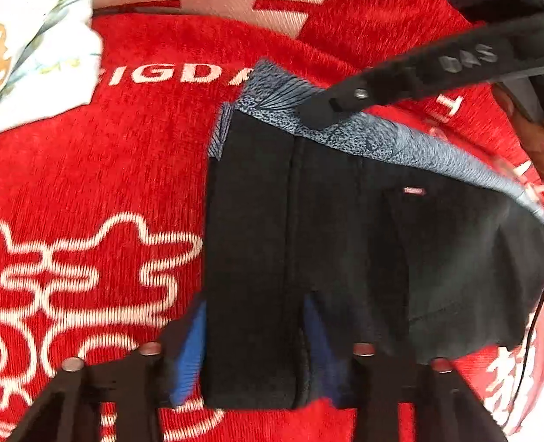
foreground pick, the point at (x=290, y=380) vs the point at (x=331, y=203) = the point at (x=290, y=380)
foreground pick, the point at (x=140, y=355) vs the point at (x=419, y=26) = the point at (x=140, y=355)
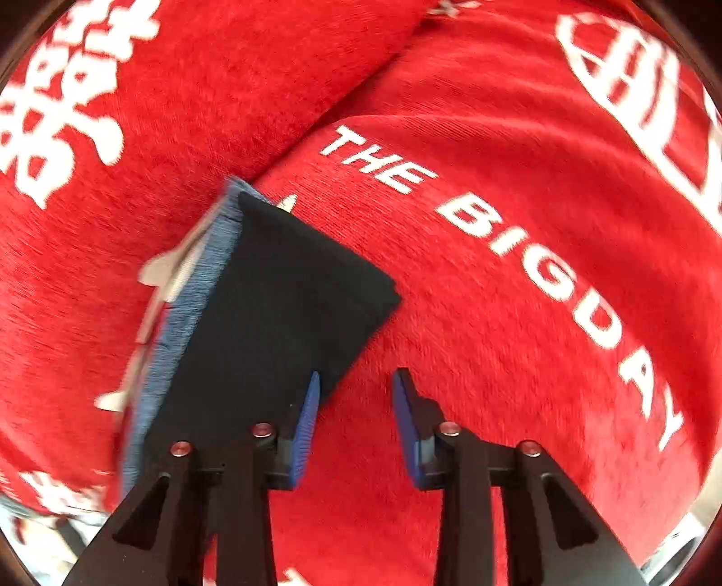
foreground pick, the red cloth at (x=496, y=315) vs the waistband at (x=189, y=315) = the red cloth
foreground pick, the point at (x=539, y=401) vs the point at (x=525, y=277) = the point at (x=539, y=401)
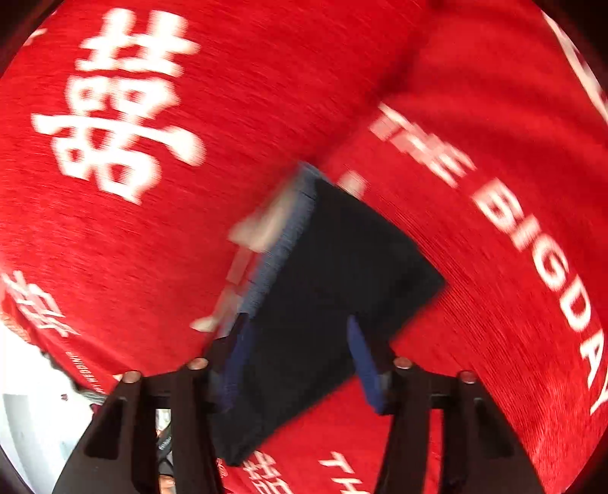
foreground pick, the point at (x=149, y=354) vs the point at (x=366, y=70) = the point at (x=366, y=70)
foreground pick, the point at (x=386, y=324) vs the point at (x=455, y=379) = the point at (x=455, y=379)
